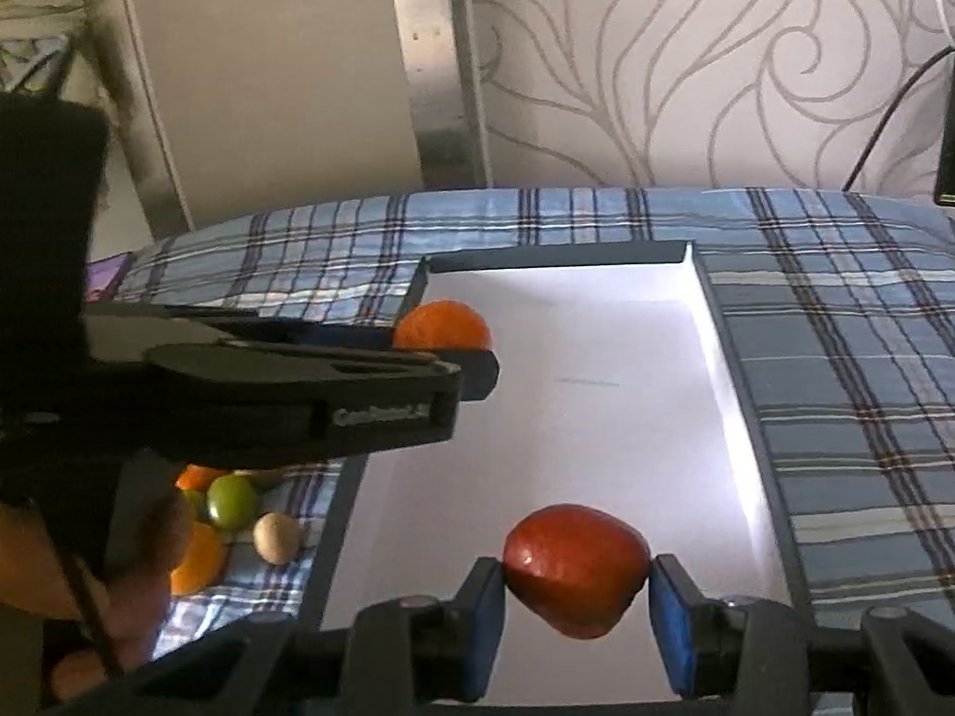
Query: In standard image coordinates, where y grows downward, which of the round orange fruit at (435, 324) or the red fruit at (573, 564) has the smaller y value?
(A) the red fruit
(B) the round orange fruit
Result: (B)
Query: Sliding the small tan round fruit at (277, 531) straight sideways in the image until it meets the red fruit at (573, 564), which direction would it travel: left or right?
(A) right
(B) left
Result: (A)
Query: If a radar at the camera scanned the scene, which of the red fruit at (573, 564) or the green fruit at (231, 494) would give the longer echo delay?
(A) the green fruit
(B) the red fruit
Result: (A)
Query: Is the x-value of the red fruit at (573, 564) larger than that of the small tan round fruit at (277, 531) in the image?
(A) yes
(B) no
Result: (A)
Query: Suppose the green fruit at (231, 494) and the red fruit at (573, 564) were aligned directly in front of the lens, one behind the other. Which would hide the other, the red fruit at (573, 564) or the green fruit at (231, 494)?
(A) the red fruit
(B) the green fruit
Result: (A)
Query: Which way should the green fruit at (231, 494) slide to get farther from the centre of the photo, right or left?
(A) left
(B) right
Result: (A)
